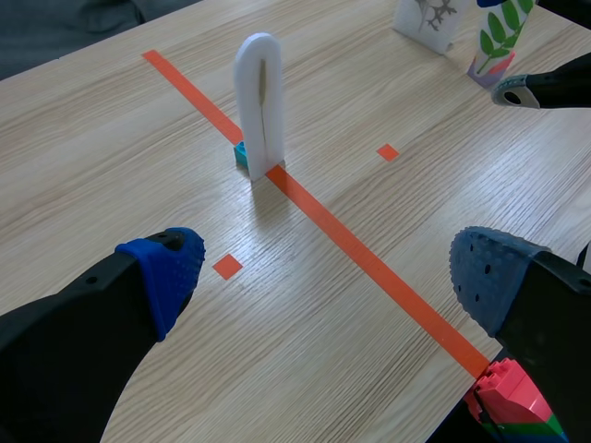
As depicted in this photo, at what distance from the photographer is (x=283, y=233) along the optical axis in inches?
13.78

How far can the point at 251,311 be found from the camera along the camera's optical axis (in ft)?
1.020

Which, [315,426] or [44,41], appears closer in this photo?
[315,426]

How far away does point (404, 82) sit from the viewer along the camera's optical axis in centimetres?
46.7

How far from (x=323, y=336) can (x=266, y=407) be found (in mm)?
70

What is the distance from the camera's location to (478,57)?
1.496 ft

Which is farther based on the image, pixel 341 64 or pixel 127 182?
pixel 341 64

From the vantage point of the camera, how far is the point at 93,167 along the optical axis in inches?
15.10

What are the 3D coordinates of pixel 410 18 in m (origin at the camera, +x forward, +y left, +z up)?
(0.501, -0.156, 0.293)

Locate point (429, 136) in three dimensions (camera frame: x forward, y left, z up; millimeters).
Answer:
(421, -152, 108)

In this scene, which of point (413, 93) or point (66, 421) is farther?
point (413, 93)

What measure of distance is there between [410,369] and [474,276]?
215mm

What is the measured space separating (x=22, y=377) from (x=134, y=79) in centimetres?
47.5

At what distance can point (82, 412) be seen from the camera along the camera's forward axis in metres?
0.074

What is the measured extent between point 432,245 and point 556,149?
0.211 m

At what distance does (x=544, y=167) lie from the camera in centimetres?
40.1

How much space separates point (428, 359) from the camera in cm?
29.5
